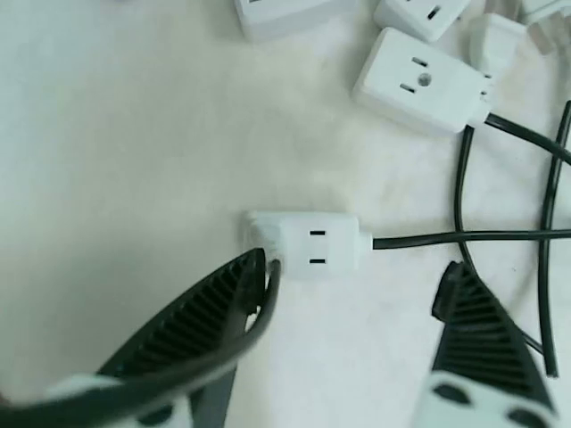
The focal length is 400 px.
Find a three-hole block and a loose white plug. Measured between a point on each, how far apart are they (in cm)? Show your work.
Three-hole block: at (428, 85), depth ≈ 16.7 cm
Loose white plug: at (495, 40), depth ≈ 17.5 cm
Gap across the image ≈ 3.9 cm
Depth gap = 17.5 - 16.7 = 0.8 cm
Straight-line distance = √(gap across the image² + depth gap²) = √(3.9² + 0.8²) = 4.0 cm
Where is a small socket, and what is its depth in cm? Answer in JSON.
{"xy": [317, 245], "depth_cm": 17.3}
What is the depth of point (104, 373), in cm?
7.8
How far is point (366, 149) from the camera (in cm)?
18.7
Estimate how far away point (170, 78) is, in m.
0.18
